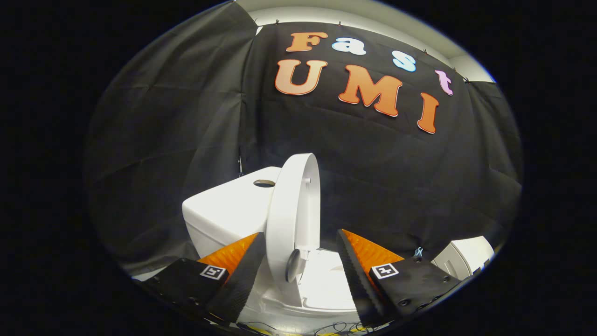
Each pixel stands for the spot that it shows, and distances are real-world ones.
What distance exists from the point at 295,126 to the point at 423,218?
134.9 cm

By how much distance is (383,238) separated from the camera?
1.045 meters

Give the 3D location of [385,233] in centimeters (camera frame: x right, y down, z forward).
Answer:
(70.4, 61.3, 102.9)

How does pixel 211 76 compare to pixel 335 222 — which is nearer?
pixel 211 76

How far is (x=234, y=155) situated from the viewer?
96.6cm

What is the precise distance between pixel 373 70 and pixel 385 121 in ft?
1.448

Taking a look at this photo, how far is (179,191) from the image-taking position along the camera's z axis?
1.998 feet

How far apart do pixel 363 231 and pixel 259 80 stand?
5.214 ft

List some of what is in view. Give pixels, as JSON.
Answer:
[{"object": "lid", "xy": [294, 210]}]

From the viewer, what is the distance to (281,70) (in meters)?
0.854

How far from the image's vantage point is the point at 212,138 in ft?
2.506

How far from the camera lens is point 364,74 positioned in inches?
29.37

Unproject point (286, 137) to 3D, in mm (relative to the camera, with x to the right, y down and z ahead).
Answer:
(-115, -260, 1012)

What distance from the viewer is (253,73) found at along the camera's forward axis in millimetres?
841

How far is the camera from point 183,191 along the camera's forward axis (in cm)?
63.7

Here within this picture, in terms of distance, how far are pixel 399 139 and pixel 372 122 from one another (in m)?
0.228

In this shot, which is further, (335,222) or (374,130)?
(335,222)

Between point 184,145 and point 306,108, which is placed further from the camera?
point 306,108
